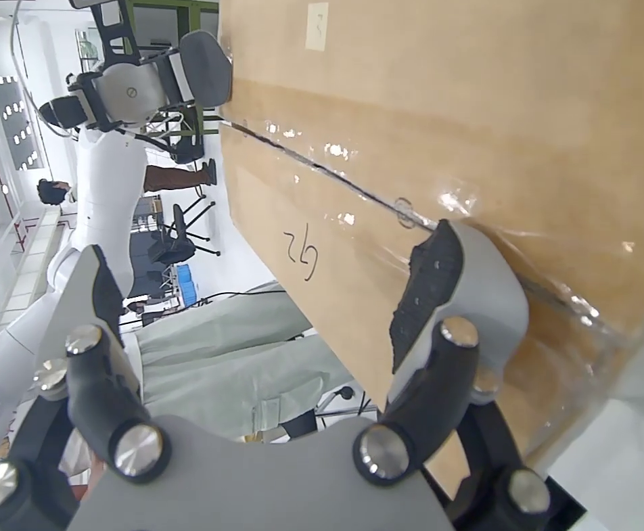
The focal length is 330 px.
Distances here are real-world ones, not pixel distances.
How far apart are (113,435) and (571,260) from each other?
11.5 centimetres

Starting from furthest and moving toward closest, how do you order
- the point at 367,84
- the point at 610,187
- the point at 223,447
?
the point at 367,84, the point at 610,187, the point at 223,447

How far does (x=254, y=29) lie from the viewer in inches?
8.37

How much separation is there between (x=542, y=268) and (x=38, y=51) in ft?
22.39

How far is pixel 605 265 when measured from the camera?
85 mm

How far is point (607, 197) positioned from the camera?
81 mm

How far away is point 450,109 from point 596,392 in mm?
93

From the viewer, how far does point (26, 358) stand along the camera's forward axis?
425 mm

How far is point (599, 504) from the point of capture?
26.9 centimetres

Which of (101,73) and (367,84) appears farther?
(101,73)

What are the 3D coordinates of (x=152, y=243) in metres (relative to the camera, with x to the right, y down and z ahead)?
(-1.700, -0.207, 3.014)

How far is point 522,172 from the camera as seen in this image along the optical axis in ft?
0.31

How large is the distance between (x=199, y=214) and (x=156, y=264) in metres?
0.68

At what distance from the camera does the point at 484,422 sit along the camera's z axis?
0.261ft

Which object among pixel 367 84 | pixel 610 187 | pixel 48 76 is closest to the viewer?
pixel 610 187

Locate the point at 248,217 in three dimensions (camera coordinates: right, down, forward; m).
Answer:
(-0.075, -0.047, 0.316)

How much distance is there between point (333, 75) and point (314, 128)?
3.3 cm

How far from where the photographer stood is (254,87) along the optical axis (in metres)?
0.23

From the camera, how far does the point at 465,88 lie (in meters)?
0.10

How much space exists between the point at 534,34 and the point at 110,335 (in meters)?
0.14

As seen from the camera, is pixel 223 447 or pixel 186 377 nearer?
pixel 223 447

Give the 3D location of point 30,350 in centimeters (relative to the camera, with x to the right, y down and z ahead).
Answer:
(-43.6, 13.3, 42.9)

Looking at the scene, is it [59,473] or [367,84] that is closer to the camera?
[59,473]
